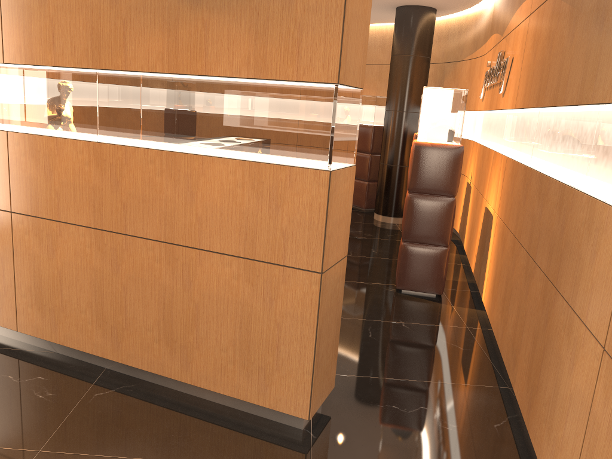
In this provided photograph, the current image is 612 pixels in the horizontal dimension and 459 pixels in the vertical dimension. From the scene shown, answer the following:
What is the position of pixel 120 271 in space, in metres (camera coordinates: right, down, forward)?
(-1.10, 0.25, 3.16)

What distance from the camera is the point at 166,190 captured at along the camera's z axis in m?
2.92

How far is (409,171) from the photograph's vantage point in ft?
16.5

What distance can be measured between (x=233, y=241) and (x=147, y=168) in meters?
0.65

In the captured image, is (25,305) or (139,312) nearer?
(139,312)

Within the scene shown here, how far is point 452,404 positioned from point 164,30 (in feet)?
9.01

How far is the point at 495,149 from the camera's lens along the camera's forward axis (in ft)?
17.3

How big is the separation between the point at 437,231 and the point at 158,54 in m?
3.21

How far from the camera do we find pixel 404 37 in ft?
26.2

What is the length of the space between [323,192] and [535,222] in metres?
1.53

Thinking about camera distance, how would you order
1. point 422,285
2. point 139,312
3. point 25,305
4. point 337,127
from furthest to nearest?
1. point 422,285
2. point 25,305
3. point 139,312
4. point 337,127

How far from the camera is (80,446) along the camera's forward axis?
2.66 metres

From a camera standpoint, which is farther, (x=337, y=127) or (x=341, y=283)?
(x=341, y=283)

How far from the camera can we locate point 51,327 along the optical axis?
3.47 metres

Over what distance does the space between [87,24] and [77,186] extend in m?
0.92

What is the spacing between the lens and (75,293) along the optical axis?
3327 mm

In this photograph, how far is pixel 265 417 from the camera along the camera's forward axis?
119 inches

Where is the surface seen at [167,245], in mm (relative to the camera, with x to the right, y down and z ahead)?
(-780, 89, 2987)

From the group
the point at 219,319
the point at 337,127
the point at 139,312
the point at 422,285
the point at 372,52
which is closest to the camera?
the point at 337,127

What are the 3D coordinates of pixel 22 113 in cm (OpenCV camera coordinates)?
(-173, -70, 323)

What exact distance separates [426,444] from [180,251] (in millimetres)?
1717

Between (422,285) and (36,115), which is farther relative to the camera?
(422,285)

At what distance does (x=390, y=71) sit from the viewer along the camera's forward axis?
8.27 metres
